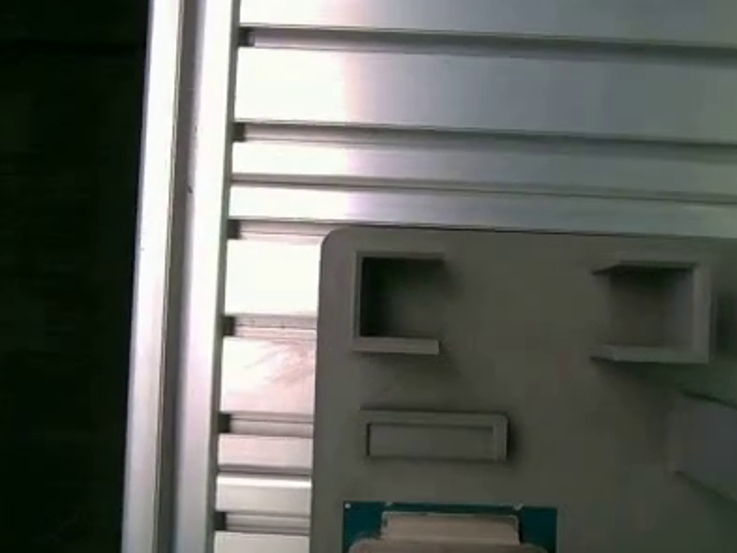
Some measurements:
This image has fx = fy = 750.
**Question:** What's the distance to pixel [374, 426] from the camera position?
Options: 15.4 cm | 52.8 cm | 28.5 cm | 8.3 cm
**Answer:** 28.5 cm

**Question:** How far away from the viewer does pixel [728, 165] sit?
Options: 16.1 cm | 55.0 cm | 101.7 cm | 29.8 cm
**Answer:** 29.8 cm

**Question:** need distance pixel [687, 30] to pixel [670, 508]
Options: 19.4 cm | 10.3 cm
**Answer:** 19.4 cm

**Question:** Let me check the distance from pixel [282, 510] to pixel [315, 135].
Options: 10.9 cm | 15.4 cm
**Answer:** 15.4 cm

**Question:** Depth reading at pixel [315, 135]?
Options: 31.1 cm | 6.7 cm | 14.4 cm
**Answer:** 31.1 cm

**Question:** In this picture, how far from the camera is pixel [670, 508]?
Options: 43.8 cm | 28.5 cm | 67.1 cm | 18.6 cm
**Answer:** 28.5 cm

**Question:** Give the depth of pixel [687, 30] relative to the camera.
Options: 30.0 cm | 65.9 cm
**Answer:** 30.0 cm

